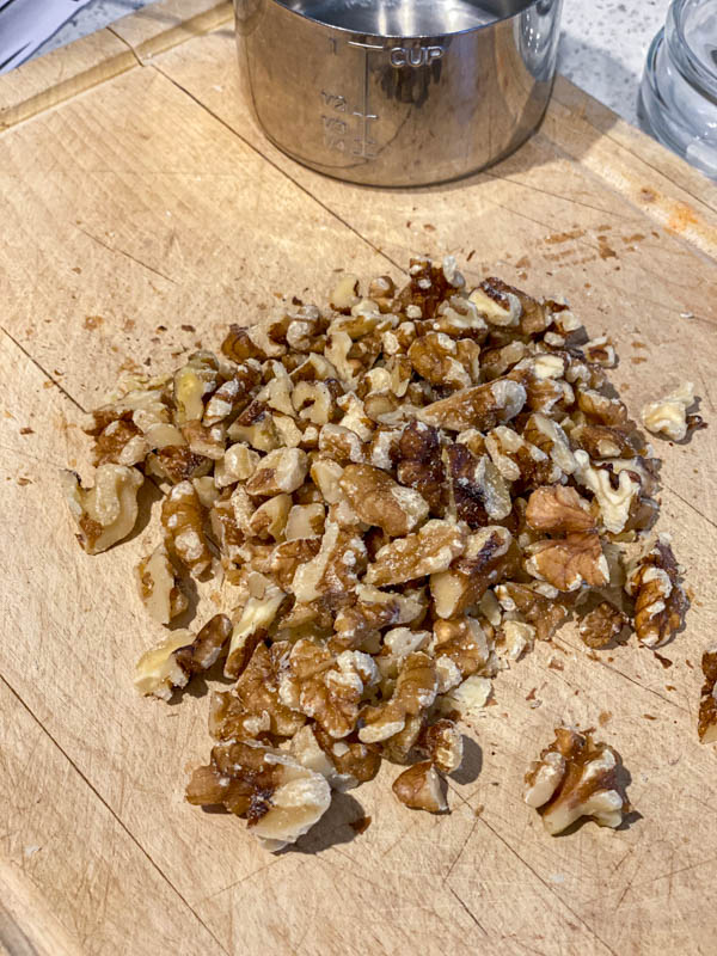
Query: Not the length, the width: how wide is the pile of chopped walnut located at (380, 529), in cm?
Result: 12.7
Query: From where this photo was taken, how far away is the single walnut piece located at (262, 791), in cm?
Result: 31.0
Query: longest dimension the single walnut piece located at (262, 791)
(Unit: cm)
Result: 2.6
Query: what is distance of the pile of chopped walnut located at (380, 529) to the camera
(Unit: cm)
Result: 33.7
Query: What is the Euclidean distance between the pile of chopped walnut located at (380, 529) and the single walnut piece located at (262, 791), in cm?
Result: 6.2
